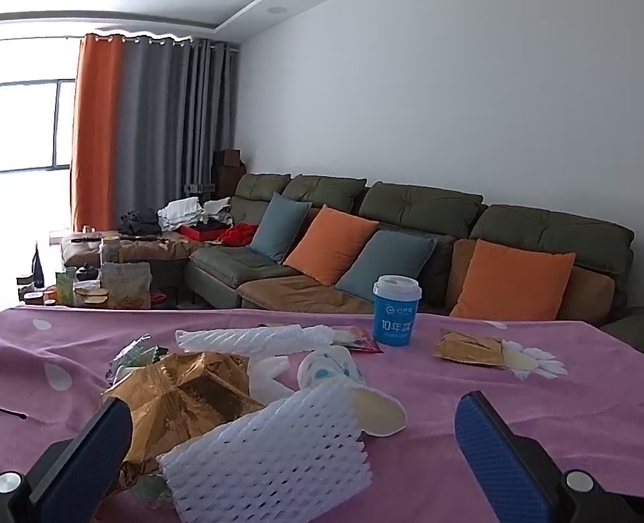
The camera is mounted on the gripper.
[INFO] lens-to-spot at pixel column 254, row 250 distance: 2422 millimetres
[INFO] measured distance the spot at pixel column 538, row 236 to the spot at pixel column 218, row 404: 1491 millimetres
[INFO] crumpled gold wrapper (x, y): column 186, row 399
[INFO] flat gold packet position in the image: column 470, row 347
